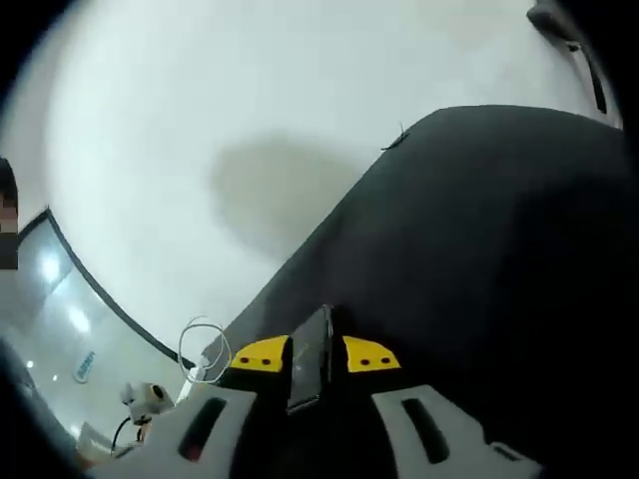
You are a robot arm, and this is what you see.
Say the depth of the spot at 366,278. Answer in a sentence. Relative to the camera, the spot at 366,278 sits at a depth of 16.0 centimetres.
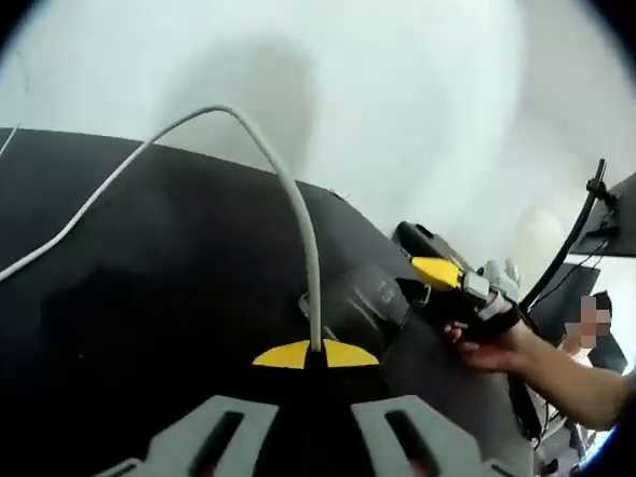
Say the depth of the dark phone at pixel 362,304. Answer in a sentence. Relative to the camera, the dark phone at pixel 362,304 sits at a depth of 20.6 centimetres.
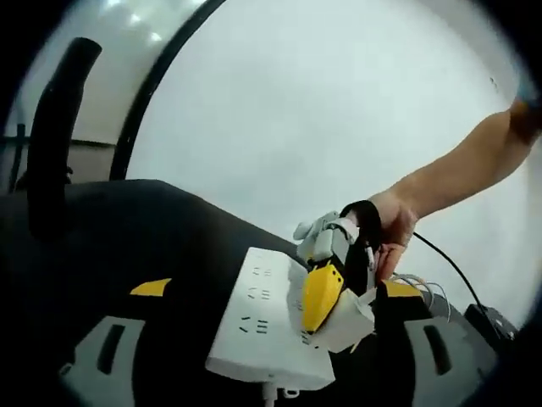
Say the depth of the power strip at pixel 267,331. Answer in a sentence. Relative to the camera, the power strip at pixel 267,331 sits at a depth of 11.5 centimetres.
